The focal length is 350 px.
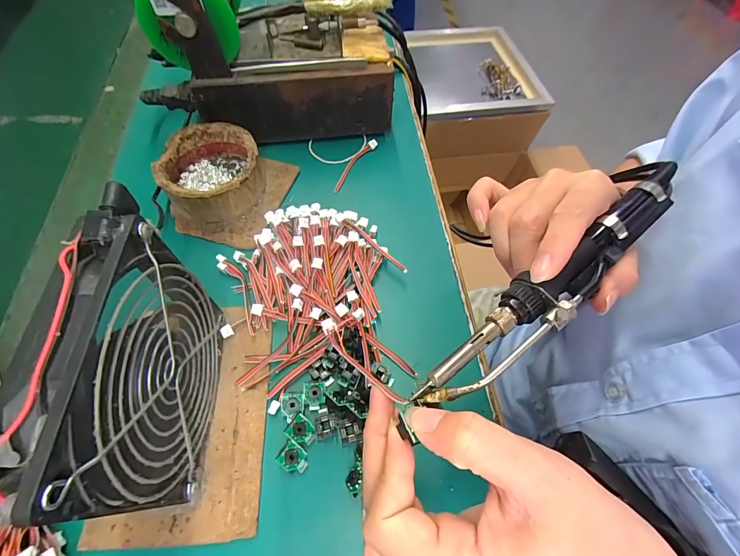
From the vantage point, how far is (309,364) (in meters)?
0.244

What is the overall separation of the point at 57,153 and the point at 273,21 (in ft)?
0.840

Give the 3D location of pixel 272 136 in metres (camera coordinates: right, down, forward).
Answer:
(-0.098, -0.141, 0.350)

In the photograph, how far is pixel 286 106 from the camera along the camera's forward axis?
324mm

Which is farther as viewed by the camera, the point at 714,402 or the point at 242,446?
the point at 242,446

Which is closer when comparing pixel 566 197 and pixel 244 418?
pixel 566 197

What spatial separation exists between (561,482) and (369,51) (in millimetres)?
340

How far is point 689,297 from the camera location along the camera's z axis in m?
0.190

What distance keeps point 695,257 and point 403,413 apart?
0.187 metres

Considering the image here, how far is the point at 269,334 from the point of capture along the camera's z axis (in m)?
0.257

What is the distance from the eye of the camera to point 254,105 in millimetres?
319

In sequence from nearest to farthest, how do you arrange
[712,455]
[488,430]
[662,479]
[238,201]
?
1. [488,430]
2. [712,455]
3. [662,479]
4. [238,201]

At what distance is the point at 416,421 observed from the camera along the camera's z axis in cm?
14.6

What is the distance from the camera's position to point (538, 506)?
12.5cm

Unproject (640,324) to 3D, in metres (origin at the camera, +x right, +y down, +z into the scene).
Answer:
(0.162, 0.028, 0.211)

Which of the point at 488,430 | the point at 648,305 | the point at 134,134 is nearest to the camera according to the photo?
the point at 488,430

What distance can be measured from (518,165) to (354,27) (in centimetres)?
99.9

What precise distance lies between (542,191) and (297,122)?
9.47 inches

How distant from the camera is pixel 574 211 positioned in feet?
0.583

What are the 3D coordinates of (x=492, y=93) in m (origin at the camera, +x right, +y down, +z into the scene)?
(0.366, -0.552, 1.043)

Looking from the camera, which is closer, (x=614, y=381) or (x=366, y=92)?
(x=614, y=381)

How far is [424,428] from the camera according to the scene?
143 millimetres

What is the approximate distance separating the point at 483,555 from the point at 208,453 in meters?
0.173
